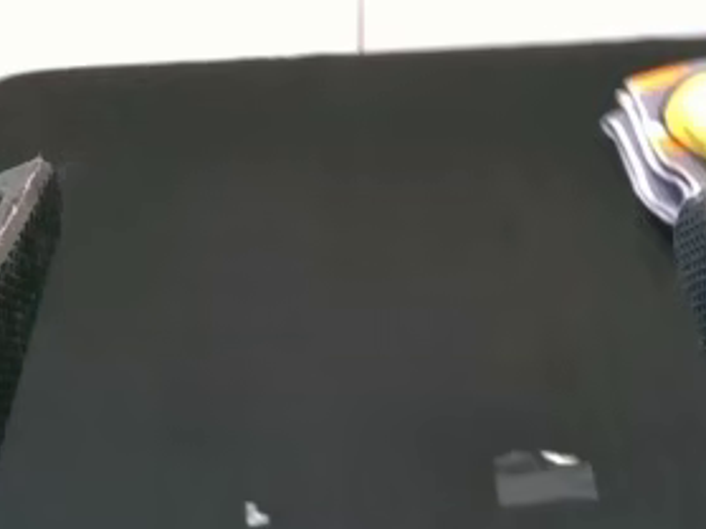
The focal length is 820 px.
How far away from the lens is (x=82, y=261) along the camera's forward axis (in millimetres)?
630

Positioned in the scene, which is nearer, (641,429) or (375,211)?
(641,429)

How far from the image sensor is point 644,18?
775 mm

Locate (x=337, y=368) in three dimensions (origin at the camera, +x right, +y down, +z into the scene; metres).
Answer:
(-0.011, 0.071, 0.559)

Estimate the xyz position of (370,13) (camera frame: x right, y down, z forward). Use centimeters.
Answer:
(1.5, -22.7, 74.7)

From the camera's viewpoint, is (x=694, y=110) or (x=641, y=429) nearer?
(x=641, y=429)

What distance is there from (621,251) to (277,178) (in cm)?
27.8

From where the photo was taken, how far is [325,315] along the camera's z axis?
59.1 cm

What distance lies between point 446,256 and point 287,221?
129 millimetres

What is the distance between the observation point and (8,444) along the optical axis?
521mm

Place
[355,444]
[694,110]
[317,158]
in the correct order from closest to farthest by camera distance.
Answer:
1. [355,444]
2. [694,110]
3. [317,158]

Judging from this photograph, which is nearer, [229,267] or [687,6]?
[229,267]

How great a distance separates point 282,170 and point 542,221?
21.6cm

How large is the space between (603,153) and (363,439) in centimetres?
33.8

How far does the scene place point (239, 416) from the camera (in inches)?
21.04

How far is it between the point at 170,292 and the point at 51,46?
29.6 centimetres

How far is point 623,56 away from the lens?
783 millimetres

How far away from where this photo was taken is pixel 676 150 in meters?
0.629

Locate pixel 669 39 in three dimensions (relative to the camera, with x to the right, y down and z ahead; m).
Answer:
(0.296, -0.212, 0.794)

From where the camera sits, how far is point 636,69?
769 mm

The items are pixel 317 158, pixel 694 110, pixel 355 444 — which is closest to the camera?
pixel 355 444

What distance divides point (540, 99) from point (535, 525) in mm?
401

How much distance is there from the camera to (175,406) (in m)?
0.540
